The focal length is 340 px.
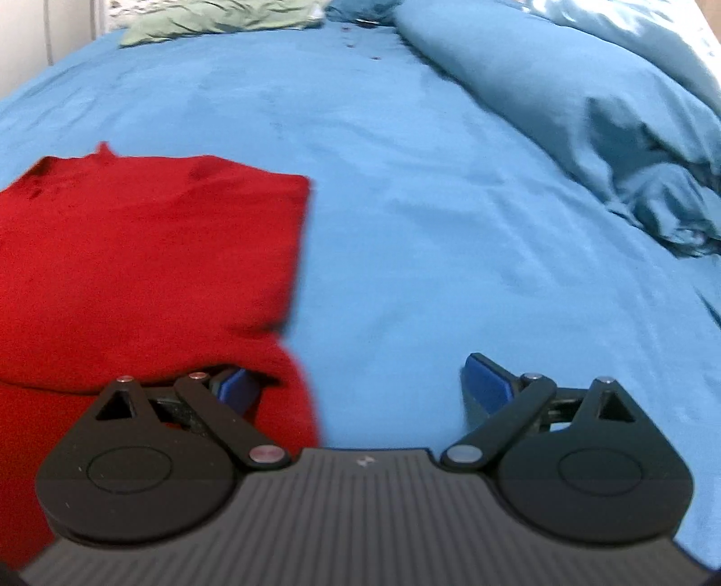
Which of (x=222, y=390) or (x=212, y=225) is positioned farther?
(x=212, y=225)

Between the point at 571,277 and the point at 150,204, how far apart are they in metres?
0.287

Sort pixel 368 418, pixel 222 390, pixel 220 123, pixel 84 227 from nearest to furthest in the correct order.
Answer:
pixel 222 390
pixel 368 418
pixel 84 227
pixel 220 123

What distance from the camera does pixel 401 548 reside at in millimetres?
38

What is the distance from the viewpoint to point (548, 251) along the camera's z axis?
0.219 m

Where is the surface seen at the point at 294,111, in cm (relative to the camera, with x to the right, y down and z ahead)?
(-8.0, -19.5, 32.1)

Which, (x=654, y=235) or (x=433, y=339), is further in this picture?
(x=654, y=235)

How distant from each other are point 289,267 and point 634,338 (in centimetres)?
23.0

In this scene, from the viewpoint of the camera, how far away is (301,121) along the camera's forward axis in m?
0.304

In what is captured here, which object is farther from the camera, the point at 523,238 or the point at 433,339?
the point at 523,238

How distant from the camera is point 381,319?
158 millimetres

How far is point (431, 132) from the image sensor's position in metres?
0.324

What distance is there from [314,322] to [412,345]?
46 millimetres

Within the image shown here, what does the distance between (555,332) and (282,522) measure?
0.583ft

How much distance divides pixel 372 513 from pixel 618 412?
0.070 metres

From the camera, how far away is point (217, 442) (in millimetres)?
65

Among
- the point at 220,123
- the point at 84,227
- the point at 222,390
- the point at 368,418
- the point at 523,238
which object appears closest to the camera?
the point at 222,390

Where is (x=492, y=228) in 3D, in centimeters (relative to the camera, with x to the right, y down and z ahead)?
(8.9, -4.4, 22.5)

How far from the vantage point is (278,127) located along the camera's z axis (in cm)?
28.8

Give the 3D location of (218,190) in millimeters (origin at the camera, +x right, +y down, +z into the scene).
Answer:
(-97, -65, 197)

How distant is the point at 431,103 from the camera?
1.273ft

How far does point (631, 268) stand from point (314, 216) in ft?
0.858

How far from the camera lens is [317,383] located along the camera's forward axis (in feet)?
0.427
